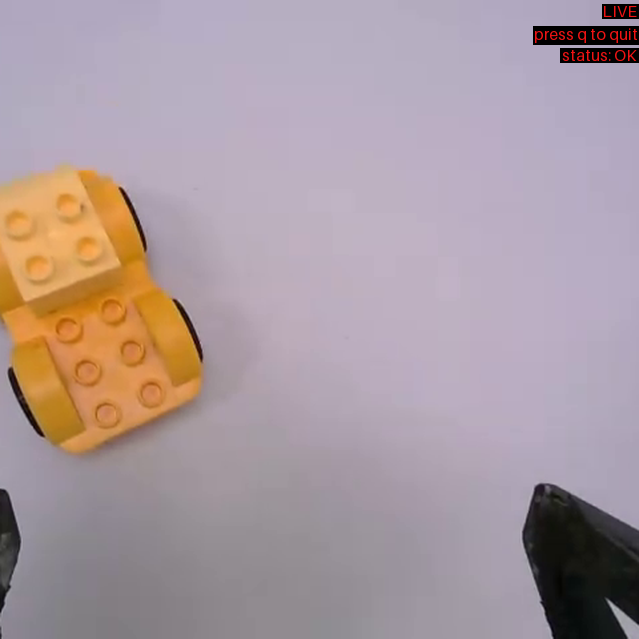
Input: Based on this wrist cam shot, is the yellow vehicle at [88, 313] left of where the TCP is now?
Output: yep
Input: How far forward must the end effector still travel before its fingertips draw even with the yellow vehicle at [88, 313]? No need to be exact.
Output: 9 cm
